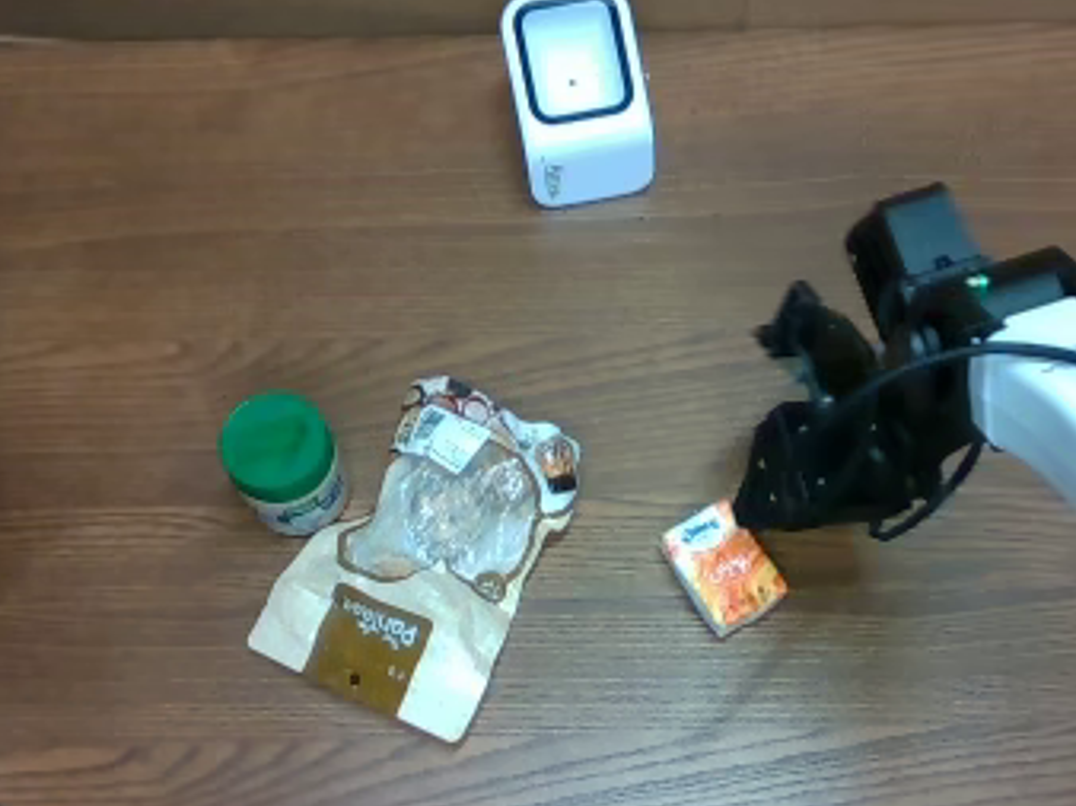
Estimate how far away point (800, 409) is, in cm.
80.2
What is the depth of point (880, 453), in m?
0.77
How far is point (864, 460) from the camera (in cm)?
77.7
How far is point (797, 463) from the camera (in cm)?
78.6
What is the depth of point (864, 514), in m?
0.81
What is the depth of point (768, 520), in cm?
84.8
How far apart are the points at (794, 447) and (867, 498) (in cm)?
5.2
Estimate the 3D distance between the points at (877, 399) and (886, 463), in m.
0.03
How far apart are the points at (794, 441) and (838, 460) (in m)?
0.03
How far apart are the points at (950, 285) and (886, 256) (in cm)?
9.1
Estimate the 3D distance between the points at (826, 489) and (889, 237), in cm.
13.9
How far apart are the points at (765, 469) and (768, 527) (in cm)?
3.4
